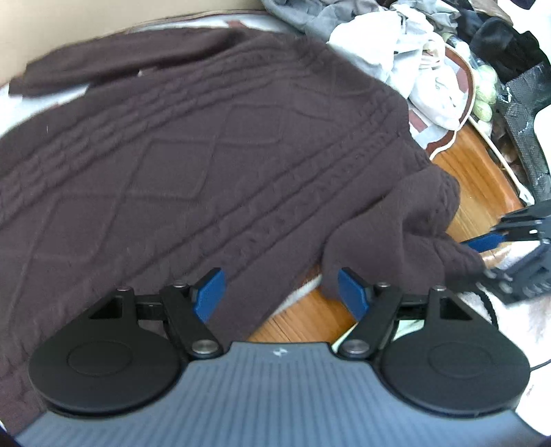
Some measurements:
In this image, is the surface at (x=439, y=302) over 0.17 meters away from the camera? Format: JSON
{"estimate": false}
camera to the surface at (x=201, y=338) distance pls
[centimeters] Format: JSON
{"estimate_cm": 6.5}
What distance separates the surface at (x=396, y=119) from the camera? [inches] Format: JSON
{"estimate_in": 14.4}
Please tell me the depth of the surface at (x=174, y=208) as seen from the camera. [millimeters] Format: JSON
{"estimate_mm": 225}
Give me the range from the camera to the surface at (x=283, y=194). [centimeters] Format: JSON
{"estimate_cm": 26.8}
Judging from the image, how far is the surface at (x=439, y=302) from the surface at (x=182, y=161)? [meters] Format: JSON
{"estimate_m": 0.250}
